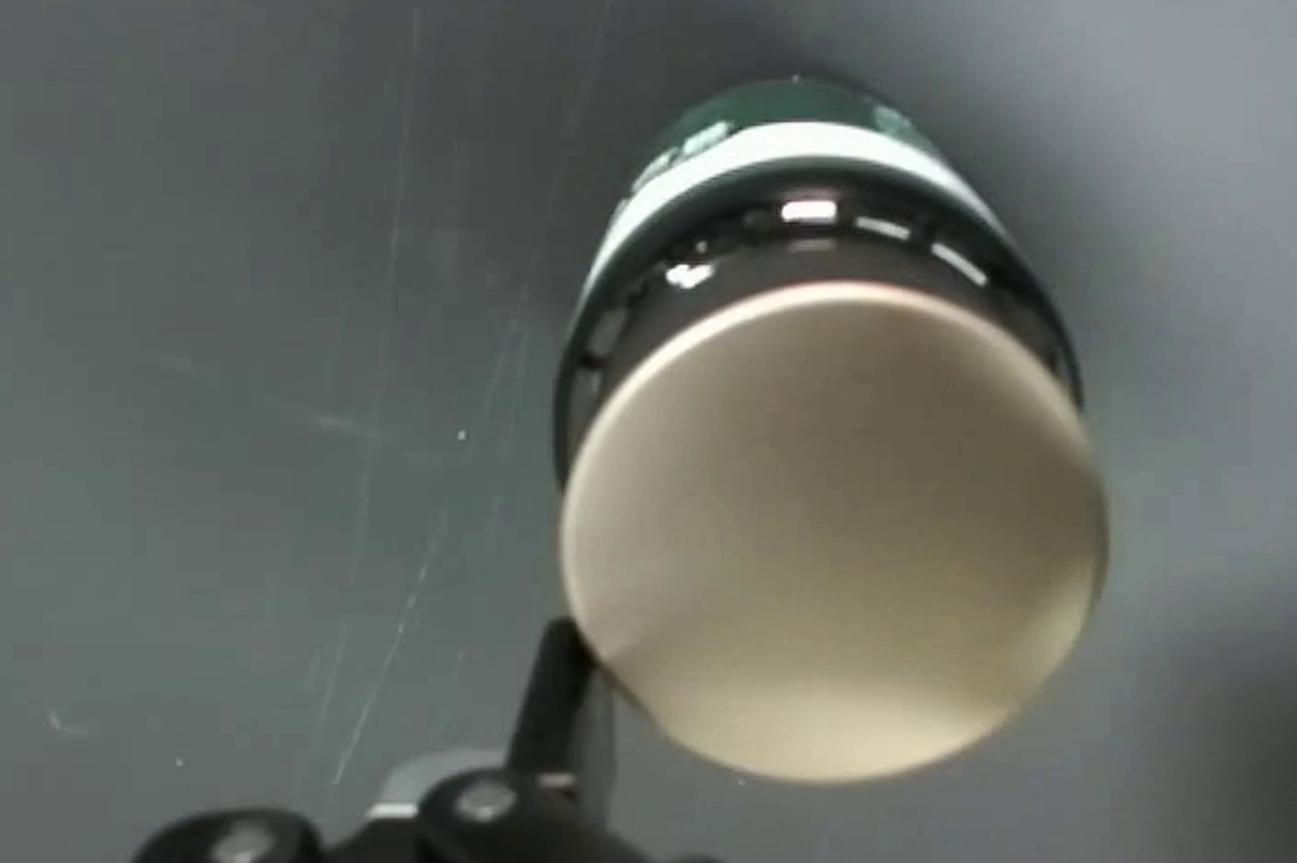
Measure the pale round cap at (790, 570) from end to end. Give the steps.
Actual size ≈ 5.5 cm
Edge pixels: (640, 703), (1033, 356)
Size in the image = √((1033 − 640)² + (703 − 356)²) = 524 px
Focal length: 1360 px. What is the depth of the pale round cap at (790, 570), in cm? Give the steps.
Distance from the camera = focal length × actual size / size in the image = 1360 × 5.5 / 524 = 14.3 cm
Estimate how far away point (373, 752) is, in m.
0.287
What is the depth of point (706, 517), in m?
0.140
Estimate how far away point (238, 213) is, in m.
0.237
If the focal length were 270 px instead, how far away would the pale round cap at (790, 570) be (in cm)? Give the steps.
Distance from the camera = focal length × actual size / size in the image = 270 × 5.5 / 524 = 2.8 cm
